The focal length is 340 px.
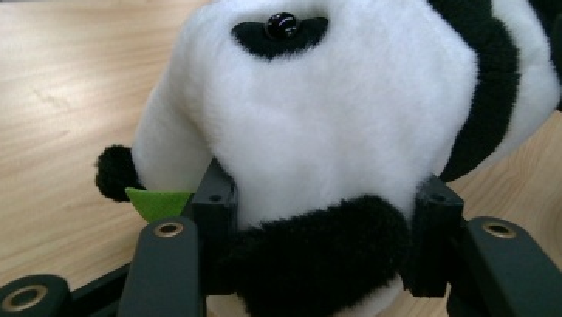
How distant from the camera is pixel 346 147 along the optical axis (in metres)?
0.098

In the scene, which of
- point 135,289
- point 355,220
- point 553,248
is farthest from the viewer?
point 553,248

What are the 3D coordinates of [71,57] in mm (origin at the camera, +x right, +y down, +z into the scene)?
(-169, -81, 270)

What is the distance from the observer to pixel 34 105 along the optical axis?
223 mm

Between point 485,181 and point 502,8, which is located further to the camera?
point 485,181

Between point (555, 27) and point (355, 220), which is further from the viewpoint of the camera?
point (555, 27)

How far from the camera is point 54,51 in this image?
0.270 m

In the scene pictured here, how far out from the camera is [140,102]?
0.826ft

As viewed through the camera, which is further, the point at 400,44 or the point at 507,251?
the point at 400,44

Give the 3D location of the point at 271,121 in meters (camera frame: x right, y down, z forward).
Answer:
(-0.003, -0.011, 0.102)

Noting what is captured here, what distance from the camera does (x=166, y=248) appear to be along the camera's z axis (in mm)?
66

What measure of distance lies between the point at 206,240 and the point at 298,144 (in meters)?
0.039

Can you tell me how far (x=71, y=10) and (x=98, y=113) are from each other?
0.160 m

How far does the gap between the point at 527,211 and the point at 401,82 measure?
252mm

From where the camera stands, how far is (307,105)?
0.100 meters

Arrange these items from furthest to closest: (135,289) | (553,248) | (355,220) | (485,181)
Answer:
(485,181) > (553,248) > (355,220) > (135,289)

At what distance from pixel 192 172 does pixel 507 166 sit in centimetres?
30.5

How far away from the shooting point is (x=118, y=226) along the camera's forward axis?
0.177 meters

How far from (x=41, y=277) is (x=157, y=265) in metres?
0.022

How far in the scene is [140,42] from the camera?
1.016 feet

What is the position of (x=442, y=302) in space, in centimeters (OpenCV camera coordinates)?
(9.4, 8.4, 19.3)

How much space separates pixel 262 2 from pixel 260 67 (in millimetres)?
24

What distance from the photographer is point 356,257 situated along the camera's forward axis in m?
0.090
